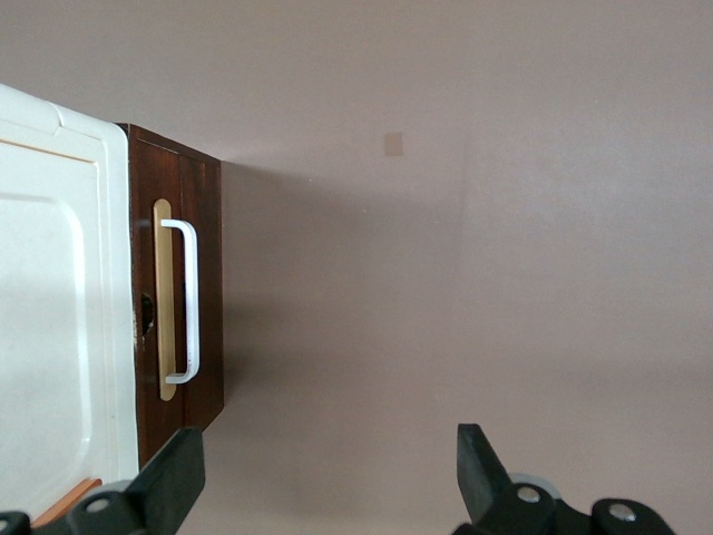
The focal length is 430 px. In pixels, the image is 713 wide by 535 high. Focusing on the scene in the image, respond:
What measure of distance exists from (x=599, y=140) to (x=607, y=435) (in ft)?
1.285

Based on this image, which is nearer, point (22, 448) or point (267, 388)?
point (22, 448)

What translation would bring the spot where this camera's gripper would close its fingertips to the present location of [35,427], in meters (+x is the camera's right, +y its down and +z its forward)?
(-0.207, 0.051, 0.126)

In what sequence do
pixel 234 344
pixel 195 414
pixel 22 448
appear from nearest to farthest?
pixel 22 448, pixel 195 414, pixel 234 344

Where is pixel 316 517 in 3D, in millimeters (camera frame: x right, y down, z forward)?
(-63, 357, 629)

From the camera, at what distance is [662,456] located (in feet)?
1.914

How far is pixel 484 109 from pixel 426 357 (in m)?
0.332

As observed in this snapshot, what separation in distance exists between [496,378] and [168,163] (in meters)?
0.484

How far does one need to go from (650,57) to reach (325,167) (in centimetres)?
42.2

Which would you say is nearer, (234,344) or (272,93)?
(272,93)

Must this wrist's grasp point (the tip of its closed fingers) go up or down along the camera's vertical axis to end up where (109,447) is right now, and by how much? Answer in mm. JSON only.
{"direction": "down", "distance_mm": 95}

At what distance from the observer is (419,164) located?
1.839 feet

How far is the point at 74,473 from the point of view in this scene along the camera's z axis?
1.068 feet

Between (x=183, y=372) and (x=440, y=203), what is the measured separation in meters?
0.373

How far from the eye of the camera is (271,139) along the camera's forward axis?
57.0 centimetres

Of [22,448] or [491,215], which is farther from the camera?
[491,215]

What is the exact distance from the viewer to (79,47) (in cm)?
57.3

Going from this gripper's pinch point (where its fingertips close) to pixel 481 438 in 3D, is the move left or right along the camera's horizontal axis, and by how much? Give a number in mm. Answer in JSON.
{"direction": "right", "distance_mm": 50}

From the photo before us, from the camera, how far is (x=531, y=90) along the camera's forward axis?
54.1cm

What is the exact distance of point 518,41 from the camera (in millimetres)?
535

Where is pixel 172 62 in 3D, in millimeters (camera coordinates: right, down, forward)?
(-248, -278, 567)

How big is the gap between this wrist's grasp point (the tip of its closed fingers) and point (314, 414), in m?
0.473

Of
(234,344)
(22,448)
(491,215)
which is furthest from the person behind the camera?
(234,344)

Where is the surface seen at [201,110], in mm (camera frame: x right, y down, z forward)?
(-211, -216, 572)

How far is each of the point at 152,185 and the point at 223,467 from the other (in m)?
0.425

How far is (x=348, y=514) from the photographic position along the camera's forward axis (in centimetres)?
62.5

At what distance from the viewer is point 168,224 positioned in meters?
0.431
